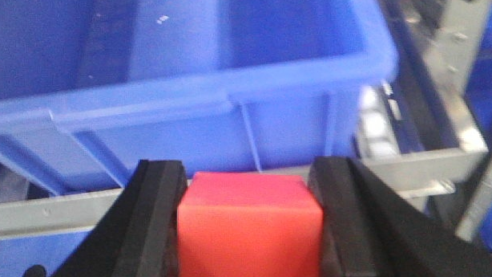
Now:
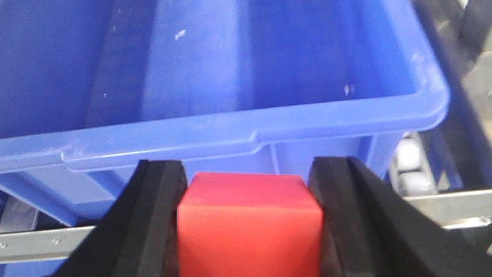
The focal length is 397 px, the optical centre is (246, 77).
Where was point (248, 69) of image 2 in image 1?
[227, 50]
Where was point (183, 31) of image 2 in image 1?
[165, 16]
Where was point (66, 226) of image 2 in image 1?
[55, 194]
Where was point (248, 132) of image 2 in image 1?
[220, 92]
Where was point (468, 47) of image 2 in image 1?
[428, 26]
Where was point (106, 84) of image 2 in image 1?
[91, 67]
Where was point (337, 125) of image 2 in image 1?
[298, 81]
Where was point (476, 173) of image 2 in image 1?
[434, 138]
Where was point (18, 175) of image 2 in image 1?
[10, 141]
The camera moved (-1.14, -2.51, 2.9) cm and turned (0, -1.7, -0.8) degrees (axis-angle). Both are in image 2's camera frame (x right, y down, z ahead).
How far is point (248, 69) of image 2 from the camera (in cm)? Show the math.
In image 1: (227, 50)
Lens distortion: small
With the camera's turn undone = (227, 50) rotated by (0, 1.7, 0.8) degrees = (239, 50)
Parallax in y = 50 − 69 = -19 px
Pixels from centre = 50 − 77 = -27 px
Depth = (focal length × move down − pixels from centre × move ahead) / parallax = (397 × (-2.51) − (-27) × 2.9) / (-19) = (-996.47 − (-78.3)) / (-19) = -918.17 / (-19) = 48.3 cm
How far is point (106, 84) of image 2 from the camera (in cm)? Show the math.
In image 1: (91, 67)
Lens distortion: small
With the camera's turn undone = (91, 67) rotated by (0, 1.7, 0.8) degrees = (105, 65)
Parallax in y = 65 − 84 = -19 px
Pixels from centre = 65 − 77 = -12 px
Depth = (focal length × move down − pixels from centre × move ahead) / parallax = (397 × (-2.51) − (-12) × 2.9) / (-19) = (-996.47 − (-34.8)) / (-19) = -961.67 / (-19) = 50.6 cm
